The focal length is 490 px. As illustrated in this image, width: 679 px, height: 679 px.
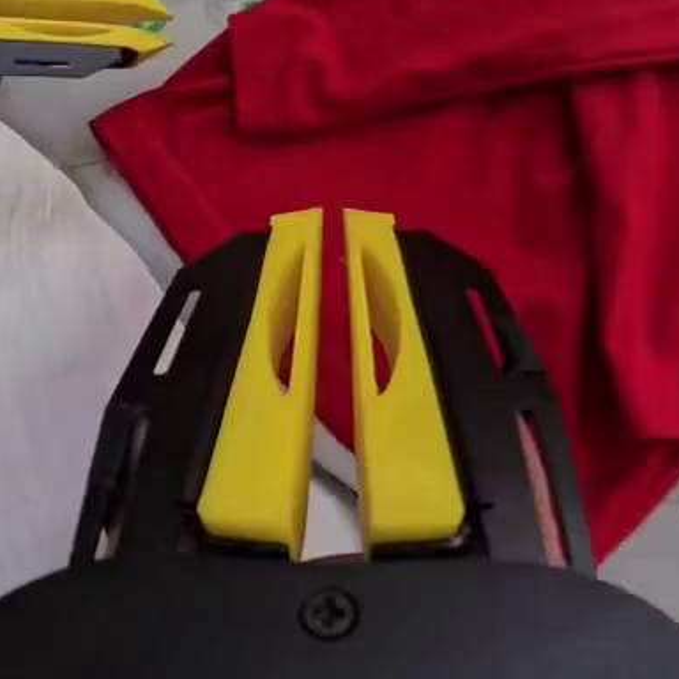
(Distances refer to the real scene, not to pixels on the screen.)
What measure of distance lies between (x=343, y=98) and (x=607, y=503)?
298mm

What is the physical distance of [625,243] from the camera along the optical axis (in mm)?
248

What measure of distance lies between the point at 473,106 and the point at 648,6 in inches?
5.70

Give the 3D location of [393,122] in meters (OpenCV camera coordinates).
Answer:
(0.037, -0.138, 0.299)

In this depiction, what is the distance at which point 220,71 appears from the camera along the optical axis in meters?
0.334

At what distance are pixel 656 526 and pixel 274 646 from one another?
0.954 ft

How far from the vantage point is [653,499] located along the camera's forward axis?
0.248 meters

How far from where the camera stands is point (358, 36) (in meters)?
0.301

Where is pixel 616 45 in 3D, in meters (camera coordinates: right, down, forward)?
(0.180, -0.173, 0.247)

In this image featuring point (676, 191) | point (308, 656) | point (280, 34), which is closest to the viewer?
point (308, 656)

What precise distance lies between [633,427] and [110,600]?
257 mm

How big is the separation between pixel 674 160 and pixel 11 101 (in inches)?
24.02

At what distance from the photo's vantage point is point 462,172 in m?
0.287

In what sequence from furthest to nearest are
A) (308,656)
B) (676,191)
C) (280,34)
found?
(280,34)
(676,191)
(308,656)

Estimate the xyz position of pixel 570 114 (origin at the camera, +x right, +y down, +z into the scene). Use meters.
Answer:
(0.146, -0.132, 0.266)

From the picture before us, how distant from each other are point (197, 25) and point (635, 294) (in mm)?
392

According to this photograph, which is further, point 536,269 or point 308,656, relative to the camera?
point 536,269

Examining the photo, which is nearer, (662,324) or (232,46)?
(662,324)

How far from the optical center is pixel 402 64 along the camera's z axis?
29.3cm

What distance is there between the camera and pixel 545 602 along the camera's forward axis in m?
0.053

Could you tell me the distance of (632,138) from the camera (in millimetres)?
252

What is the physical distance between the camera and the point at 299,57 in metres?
0.312

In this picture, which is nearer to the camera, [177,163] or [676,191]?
[676,191]
